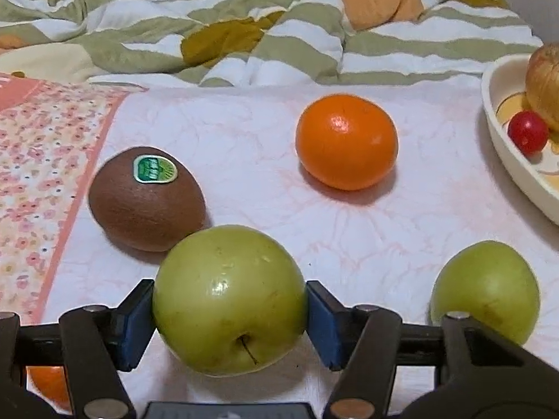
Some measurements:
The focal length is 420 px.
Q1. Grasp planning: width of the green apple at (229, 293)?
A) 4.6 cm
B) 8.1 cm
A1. A

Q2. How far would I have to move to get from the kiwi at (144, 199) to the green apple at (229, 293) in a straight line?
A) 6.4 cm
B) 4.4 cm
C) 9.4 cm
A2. C

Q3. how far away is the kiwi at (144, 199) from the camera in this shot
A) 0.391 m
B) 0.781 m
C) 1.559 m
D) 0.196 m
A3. D

